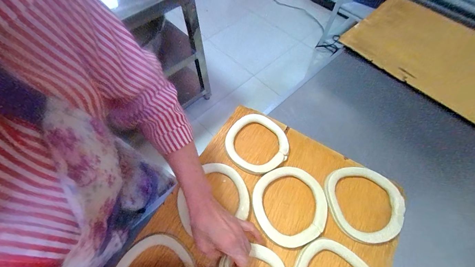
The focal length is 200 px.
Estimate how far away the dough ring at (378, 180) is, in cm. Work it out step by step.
Edge pixels: (327, 205), (405, 205)
True size ≈ 15.7 cm
Size in the image = 405 - 327 = 78 px
Depth = focal length × true size / size in the image = 200 × 15.7 / 78 = 40.3 cm
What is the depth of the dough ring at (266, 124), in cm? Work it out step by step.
Edge pixels: (224, 142), (288, 142)
True size ≈ 15.2 cm
Size in the image = 288 - 224 = 64 px
Depth = focal length × true size / size in the image = 200 × 15.2 / 64 = 47.5 cm
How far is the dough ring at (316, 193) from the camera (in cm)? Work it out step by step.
Edge pixels: (289, 166), (289, 248)
True size ≈ 16.7 cm
Size in the image = 248 - 166 = 82 px
Depth = focal length × true size / size in the image = 200 × 16.7 / 82 = 40.7 cm
